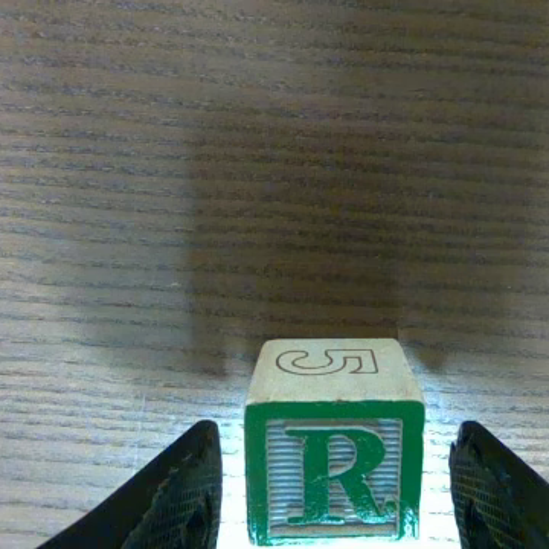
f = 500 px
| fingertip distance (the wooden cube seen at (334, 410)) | 0.018 metres. |
